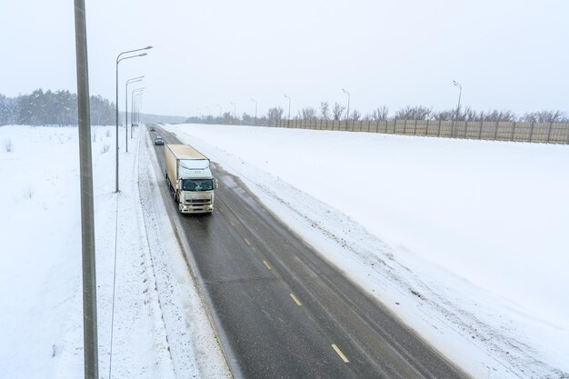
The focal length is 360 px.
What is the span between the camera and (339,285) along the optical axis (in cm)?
1317

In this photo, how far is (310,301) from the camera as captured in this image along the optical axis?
39.0 feet

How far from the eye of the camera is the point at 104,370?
7.93 m

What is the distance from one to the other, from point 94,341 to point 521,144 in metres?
31.9

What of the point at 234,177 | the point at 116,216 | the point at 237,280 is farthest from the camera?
the point at 234,177

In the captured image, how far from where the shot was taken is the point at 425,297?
41.9 feet

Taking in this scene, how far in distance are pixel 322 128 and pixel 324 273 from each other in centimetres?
5029

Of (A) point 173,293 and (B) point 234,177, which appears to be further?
(B) point 234,177

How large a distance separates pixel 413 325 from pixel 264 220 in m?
11.4

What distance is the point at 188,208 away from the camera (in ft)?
67.6

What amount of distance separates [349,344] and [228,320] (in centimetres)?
353

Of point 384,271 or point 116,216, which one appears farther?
point 116,216

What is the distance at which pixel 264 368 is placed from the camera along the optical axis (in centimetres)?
854

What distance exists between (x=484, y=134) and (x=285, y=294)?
1181 inches

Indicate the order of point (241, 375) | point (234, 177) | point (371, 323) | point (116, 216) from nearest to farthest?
1. point (241, 375)
2. point (371, 323)
3. point (116, 216)
4. point (234, 177)

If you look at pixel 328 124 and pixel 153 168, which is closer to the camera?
pixel 153 168

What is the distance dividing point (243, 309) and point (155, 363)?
3.29 meters

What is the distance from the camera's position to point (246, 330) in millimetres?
10023

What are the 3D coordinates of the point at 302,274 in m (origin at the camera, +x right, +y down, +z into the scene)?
(0.70, 3.32, 13.94)

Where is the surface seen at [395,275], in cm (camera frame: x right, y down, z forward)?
(450, 349, 1436)

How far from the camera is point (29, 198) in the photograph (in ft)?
81.5

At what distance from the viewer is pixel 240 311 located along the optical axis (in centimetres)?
1099

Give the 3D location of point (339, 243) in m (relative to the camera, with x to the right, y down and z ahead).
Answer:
(2.74, 2.67, 17.70)
